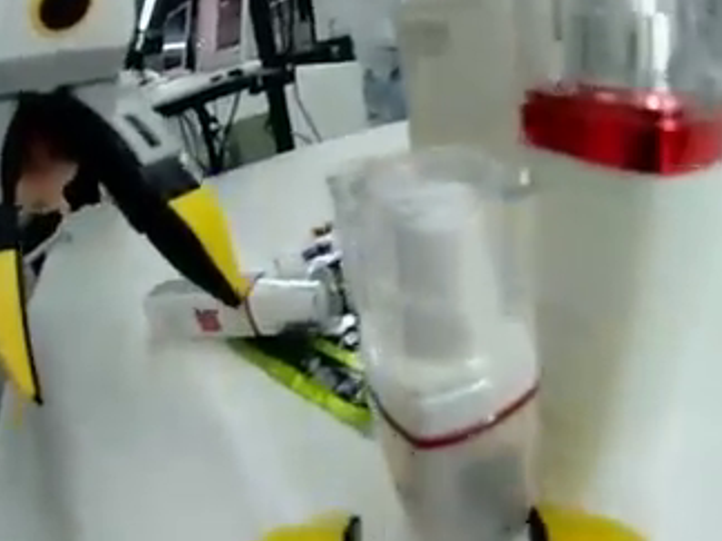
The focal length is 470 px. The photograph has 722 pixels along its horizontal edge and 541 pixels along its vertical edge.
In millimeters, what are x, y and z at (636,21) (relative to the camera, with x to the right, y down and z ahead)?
(45, -45, 62)

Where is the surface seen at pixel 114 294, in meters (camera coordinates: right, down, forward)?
(-0.204, 0.016, 0.346)

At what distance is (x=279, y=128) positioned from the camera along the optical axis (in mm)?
800

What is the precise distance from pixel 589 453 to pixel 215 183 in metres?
0.552

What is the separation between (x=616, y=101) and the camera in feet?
0.220

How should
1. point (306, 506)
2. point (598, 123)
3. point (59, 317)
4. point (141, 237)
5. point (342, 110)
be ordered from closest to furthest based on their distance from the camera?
point (598, 123) < point (306, 506) < point (59, 317) < point (141, 237) < point (342, 110)

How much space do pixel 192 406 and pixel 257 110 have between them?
5.994ft

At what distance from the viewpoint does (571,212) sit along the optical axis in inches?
3.09

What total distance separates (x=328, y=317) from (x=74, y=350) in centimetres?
19.5

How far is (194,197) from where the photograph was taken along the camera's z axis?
17.2 centimetres

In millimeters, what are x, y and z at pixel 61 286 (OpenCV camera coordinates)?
(-299, 9, 393)

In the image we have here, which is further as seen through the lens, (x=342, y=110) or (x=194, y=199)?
(x=342, y=110)

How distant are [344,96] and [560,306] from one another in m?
2.084

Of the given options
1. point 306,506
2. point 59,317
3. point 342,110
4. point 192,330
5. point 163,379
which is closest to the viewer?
point 306,506

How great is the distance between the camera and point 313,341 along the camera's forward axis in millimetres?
235

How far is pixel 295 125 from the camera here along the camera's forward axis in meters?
1.979

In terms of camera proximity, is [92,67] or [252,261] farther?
[252,261]

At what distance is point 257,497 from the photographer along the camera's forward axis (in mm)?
160

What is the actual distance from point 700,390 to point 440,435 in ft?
0.503

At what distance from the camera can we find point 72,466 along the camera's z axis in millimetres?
187

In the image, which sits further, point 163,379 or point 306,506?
point 163,379

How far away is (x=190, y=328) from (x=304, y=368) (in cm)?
8.2

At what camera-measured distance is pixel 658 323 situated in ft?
0.257
